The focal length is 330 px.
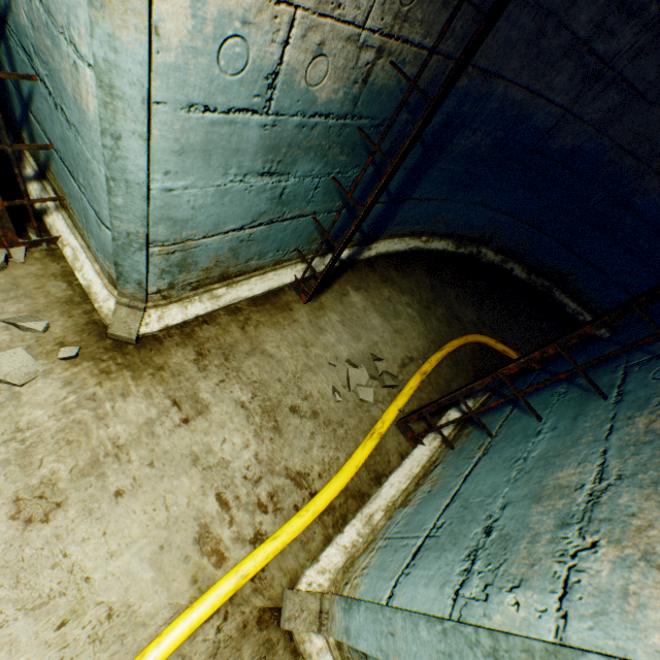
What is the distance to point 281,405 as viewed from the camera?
2.05 m

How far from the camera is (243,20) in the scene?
3.21 ft

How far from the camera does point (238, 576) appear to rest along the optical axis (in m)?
1.46

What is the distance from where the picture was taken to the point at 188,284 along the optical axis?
1904 millimetres

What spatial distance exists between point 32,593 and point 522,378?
9.53 ft

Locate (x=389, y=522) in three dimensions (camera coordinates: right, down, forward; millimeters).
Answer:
(313, 1014, 1739)

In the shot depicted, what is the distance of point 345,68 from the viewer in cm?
135

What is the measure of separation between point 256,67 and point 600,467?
1722 millimetres

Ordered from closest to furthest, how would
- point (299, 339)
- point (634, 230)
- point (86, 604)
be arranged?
point (86, 604) → point (299, 339) → point (634, 230)

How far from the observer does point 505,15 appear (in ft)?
5.54

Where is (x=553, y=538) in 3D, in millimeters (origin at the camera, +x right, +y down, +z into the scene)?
(620, 580, 917)

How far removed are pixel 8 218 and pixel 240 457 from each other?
66.9 inches

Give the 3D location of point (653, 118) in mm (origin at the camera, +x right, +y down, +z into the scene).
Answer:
(2828, -1854, 2887)

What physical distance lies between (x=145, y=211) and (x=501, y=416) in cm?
215

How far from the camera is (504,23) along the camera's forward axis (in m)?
1.73

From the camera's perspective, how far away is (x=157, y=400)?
1.77m

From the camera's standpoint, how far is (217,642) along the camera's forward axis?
139 cm

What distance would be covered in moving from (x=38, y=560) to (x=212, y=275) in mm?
1481

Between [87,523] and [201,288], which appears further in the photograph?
[201,288]

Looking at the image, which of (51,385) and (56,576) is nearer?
(56,576)

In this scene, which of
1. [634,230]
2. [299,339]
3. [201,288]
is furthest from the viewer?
[634,230]

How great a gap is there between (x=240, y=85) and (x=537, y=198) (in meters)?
3.54

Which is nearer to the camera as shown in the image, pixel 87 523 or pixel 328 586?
pixel 87 523
